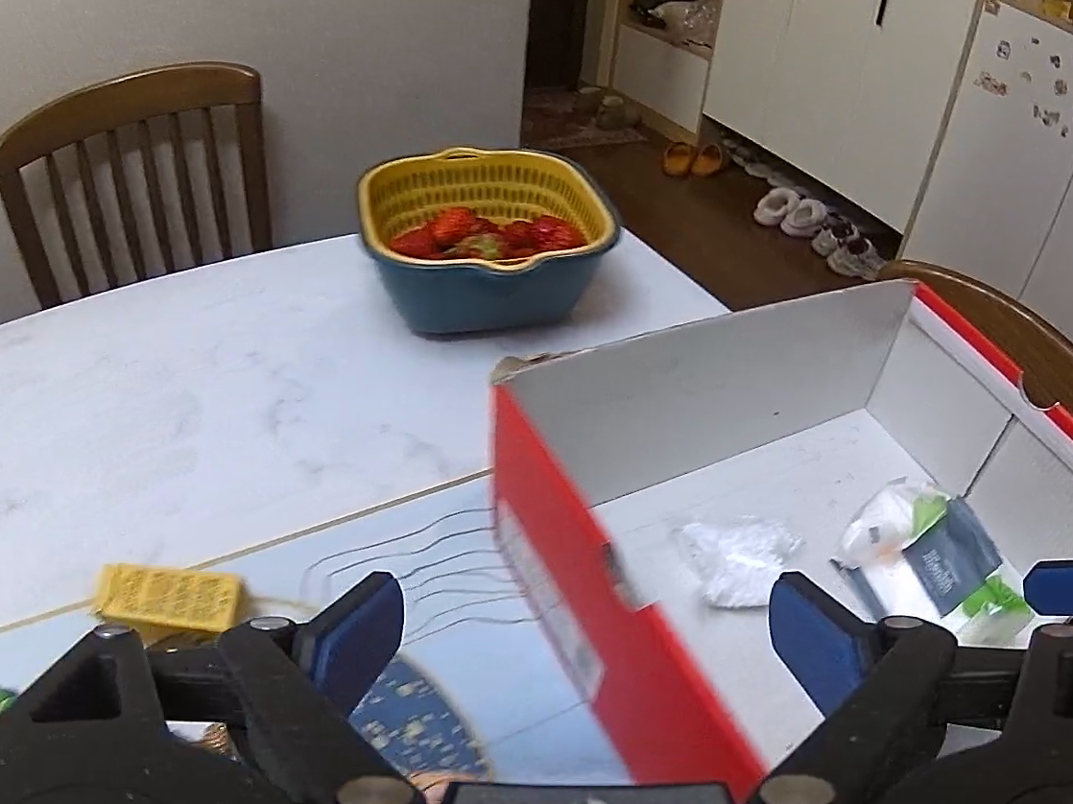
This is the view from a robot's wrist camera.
### Judging by the image, how wide do you think the crumpled white bag is, in cm? No need to be exact. Answer in a sentence.
The crumpled white bag has a width of 5 cm.

### Find which of the crumpled white bag and the yellow packet lies farther from the camera. Answer in a sentence.
Comparing the yellow packet and the crumpled white bag, the more distant object is the crumpled white bag.

